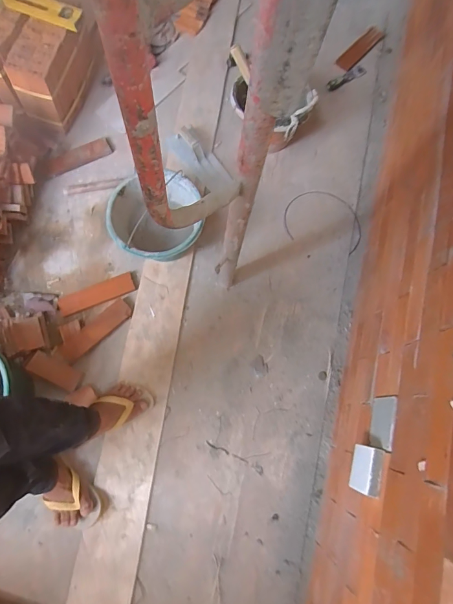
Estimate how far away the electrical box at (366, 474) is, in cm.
71.9
